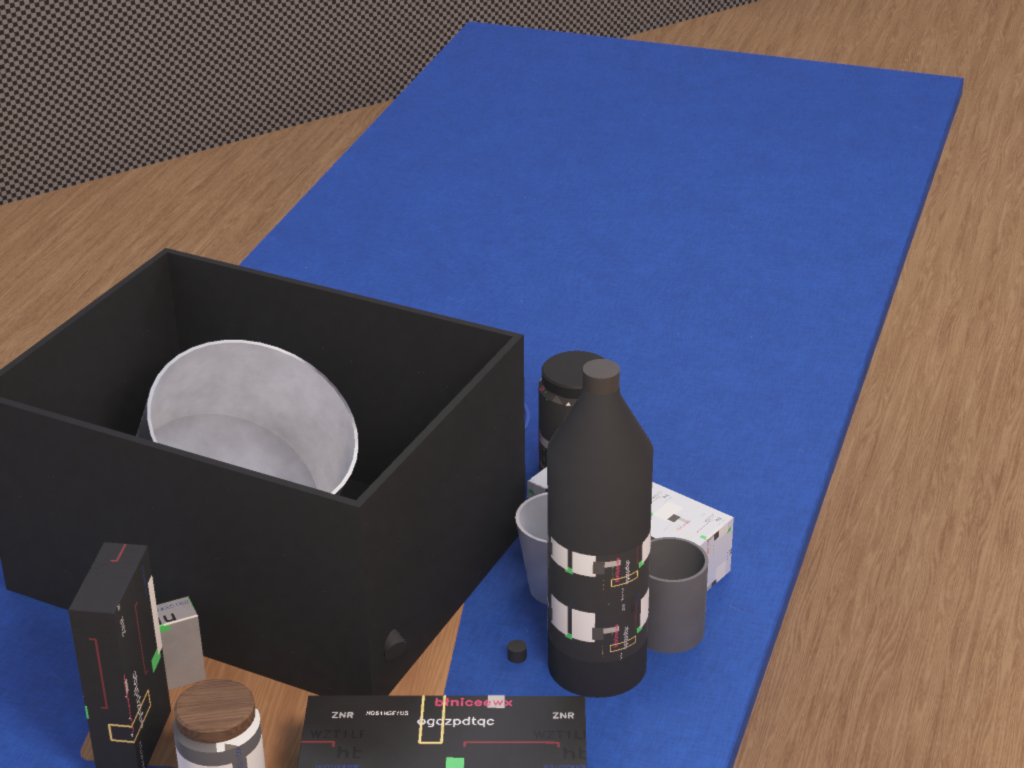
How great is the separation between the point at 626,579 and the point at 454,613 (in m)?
0.224

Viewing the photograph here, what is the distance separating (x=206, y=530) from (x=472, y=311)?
677 mm

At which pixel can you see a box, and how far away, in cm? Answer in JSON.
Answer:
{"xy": [120, 657], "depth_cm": 151.9}

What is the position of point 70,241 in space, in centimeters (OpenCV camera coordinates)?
(-102.0, -32.9, 443.0)

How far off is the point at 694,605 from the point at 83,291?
278.7 centimetres

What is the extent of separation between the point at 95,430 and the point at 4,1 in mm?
2985

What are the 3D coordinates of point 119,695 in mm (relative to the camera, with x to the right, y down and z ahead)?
(-316, 250, 1542)

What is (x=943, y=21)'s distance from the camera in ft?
18.047

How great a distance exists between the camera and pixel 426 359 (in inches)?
71.96

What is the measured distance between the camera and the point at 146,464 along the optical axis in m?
1.634

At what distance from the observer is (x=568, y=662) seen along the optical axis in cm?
166.6

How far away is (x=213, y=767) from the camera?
1507 mm

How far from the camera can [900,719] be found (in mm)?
3028

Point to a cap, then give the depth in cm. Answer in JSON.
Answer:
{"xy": [517, 651], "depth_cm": 170.9}

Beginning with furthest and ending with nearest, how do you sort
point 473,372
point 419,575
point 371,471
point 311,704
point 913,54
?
point 913,54, point 371,471, point 473,372, point 419,575, point 311,704

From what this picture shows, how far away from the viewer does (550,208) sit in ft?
8.098

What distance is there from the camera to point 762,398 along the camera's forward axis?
2080 millimetres

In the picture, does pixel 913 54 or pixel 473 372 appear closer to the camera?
pixel 473 372

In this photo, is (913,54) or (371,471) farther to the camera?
(913,54)
